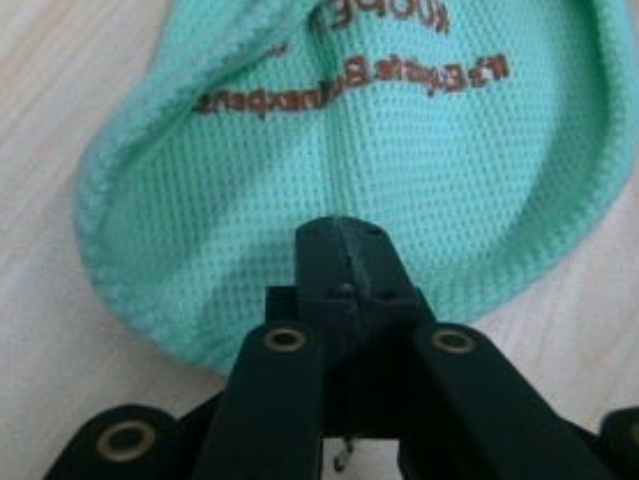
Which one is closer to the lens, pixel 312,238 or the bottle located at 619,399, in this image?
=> I'd need a view that shows the bottle, and this one doesn't.
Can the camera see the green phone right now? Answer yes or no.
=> no
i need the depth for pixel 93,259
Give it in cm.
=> Roughly 10.4 cm.
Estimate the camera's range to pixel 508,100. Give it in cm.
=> 13.2 cm.
